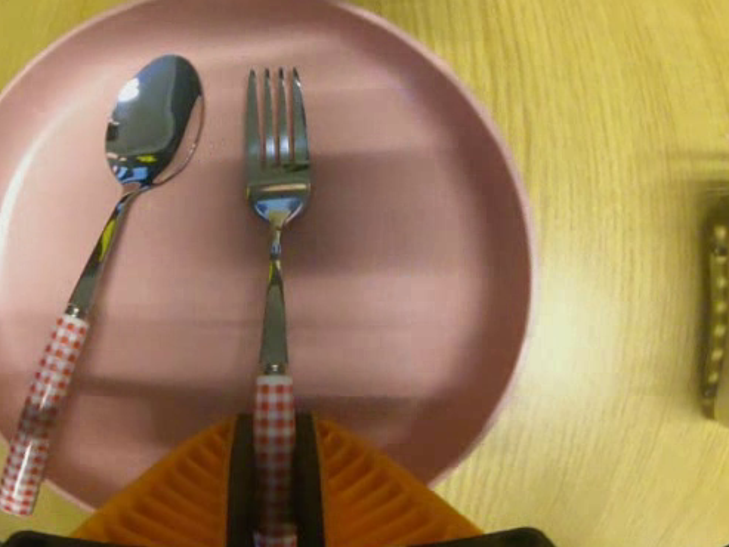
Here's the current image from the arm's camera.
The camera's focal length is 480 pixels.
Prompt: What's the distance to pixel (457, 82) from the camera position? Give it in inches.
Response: Pixel (457, 82) is at a depth of 5.3 inches.

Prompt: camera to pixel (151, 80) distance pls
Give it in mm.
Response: The z-distance from the camera to pixel (151, 80) is 143 millimeters.

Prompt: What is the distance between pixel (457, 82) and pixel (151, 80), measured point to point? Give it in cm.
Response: The 3D distance between pixel (457, 82) and pixel (151, 80) comes to 10.3 centimeters.

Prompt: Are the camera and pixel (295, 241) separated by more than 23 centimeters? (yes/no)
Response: No

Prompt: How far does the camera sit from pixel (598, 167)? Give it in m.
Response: Seen from the camera, pixel (598, 167) lies at a depth of 0.156 meters.

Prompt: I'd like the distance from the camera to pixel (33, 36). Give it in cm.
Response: From where the picture was taken, pixel (33, 36) is about 15.5 centimeters away.

